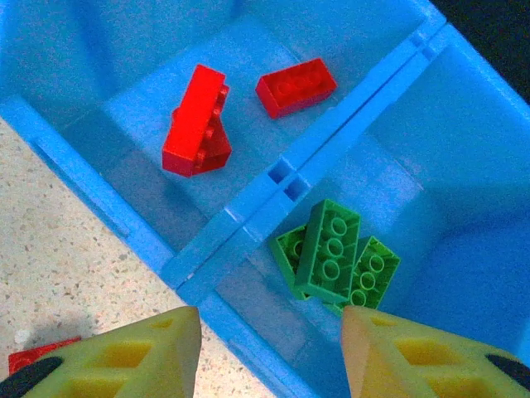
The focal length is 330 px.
Is the measured width of the red lego located at x=296, y=87 below 1.6 centimetres? Yes or no?
no

Must the blue tray located at x=429, y=161 go left or right to be in the horizontal centre of the picture?
left

Locate the blue tray located at x=429, y=161 first; is the green brick located at x=325, y=274 on its left or right side in the image?
left

Going by the photo, to move the red lego located at x=296, y=87 to where the blue tray located at x=429, y=161 is, would you go right or left?
right

